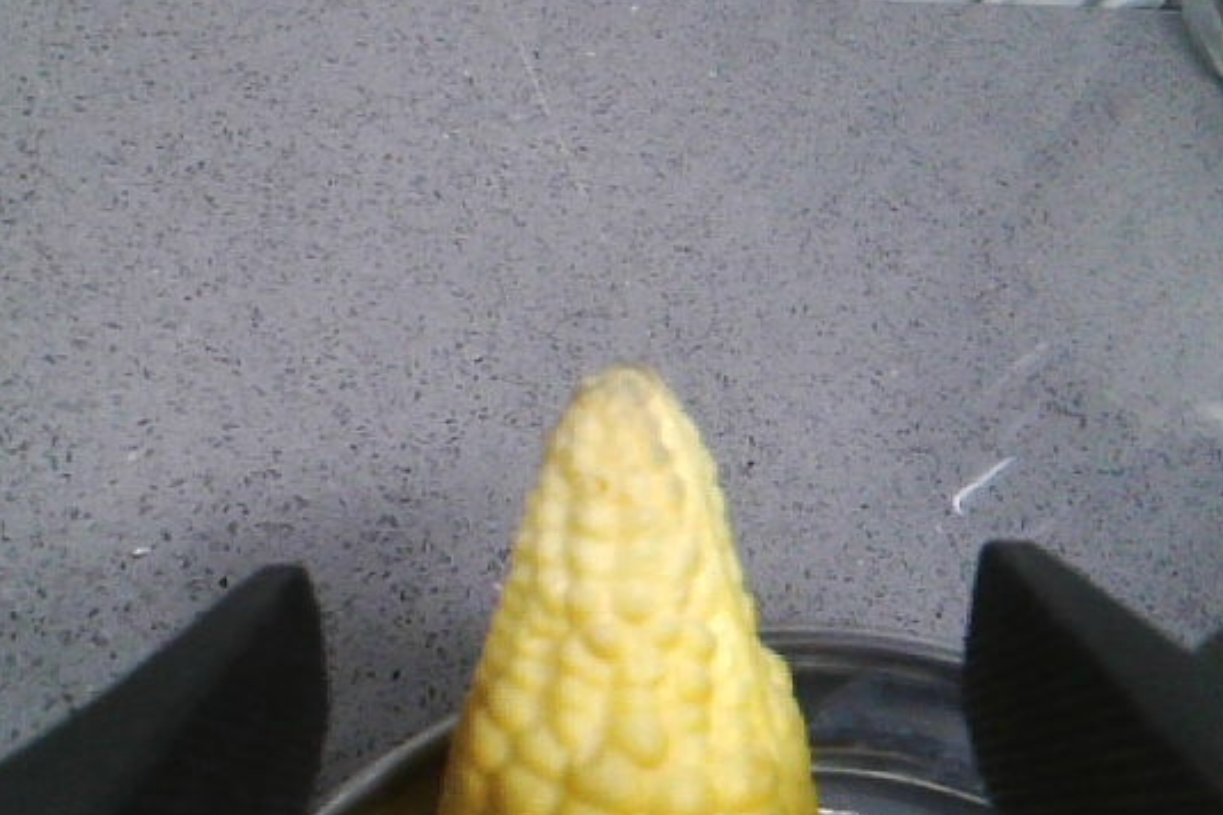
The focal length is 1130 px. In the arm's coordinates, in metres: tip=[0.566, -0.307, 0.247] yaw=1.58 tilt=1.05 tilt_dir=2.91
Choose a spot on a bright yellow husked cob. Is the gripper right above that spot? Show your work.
Bright yellow husked cob: pixel (630, 797)
Spot straight below the gripper: (642, 624)
Error right in the image ≈ -0.006 m
Error up in the image ≈ -0.020 m
Image right, in the arm's axes = (cos(yaw), sin(yaw)) = (cos(1.58), sin(1.58)) = (-0.009, 1.000)
Image up, in the arm's axes = (-sin(yaw), cos(yaw)) = (-1.000, -0.009)
Move = error right * image right + error up * image up = -0.006 * (-0.009, 1.000) + (-0.020) * (-1.000, -0.009) = (0.020, -0.006) m
Target = tip + move = (0.566, -0.307) + (0.020, -0.006) = (0.586, -0.313) m
Distance to move = sqrt(0.020^2 + (-0.006)^2) = 0.021 m
Lined up (within 0.02 m)? 0.021 >= 0.02, so no
